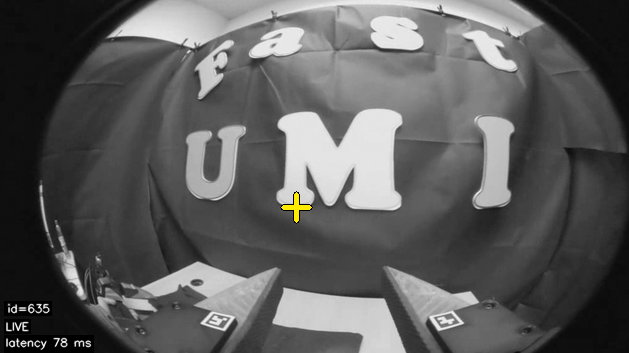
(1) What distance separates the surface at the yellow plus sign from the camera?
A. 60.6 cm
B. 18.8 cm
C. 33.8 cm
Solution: A
